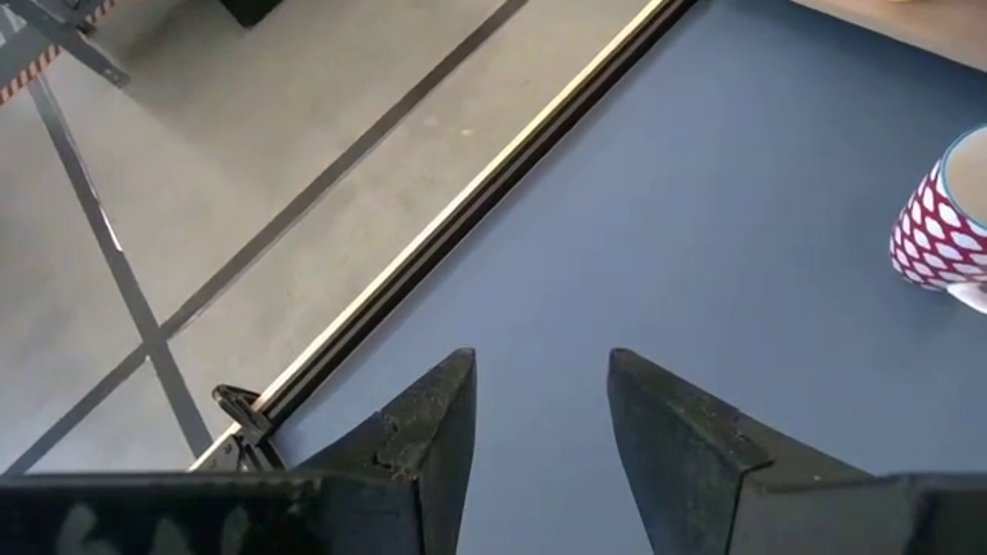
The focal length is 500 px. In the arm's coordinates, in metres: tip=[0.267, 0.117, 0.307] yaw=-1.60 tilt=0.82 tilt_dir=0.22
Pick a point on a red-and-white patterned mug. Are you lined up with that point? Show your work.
Red-and-white patterned mug: at (941, 225)
Where the gripper would land, going straight down: (616, 471)
Gap right in the image ≈ 0.213 m
Gap up in the image ≈ 0.129 m
Image right, in the arm's axes = (cos(yaw), sin(yaw)) = (cos(-1.60), sin(-1.60)) = (-0.029, -1.000)
Image up, in the arm's axes = (-sin(yaw), cos(yaw)) = (1.000, -0.029)
Move = gap right · image right + gap up · image up = 0.213 · (-0.029, -1.000) + 0.129 · (1.000, -0.029) = (0.123, -0.217) m
New position = tip + move = (0.267, 0.117) + (0.123, -0.217) = (0.390, -0.100) m
Length of the move = √(0.123² + (-0.217)²) = 0.249 m
Lined up (within 0.02 m)? 0.249 ≥ 0.02, so no
